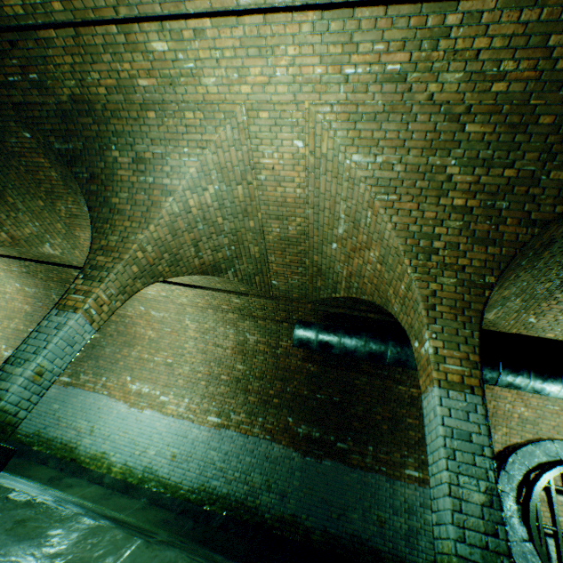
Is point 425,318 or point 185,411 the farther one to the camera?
point 185,411

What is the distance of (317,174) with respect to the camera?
14.0 feet

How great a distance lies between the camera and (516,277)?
14.1ft

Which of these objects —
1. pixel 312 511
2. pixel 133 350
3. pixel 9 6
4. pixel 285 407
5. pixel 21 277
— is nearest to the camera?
pixel 9 6

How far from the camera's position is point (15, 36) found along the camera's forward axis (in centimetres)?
382

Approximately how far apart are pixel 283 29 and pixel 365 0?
2.78 feet

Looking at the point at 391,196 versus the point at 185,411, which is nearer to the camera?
the point at 391,196

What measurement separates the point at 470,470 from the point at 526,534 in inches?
216

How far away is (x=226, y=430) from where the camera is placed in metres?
7.43

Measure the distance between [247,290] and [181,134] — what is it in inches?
142

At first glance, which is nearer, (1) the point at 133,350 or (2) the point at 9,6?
(2) the point at 9,6

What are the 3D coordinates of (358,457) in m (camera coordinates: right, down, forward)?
(1.86, 4.22, 6.81)

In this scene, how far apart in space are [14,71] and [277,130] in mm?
3981

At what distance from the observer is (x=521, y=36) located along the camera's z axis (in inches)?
105

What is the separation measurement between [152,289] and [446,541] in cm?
762

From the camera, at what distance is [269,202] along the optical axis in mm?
4885

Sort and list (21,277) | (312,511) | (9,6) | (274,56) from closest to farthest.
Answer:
(274,56)
(9,6)
(312,511)
(21,277)

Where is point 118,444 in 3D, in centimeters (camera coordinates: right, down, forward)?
(-426, 426, 742)

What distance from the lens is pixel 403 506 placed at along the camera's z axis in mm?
6167

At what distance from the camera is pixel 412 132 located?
350 cm

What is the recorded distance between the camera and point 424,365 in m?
3.29

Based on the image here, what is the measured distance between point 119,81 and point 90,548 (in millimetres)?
5078

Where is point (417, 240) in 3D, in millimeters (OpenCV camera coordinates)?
(1775, -533, 3718)
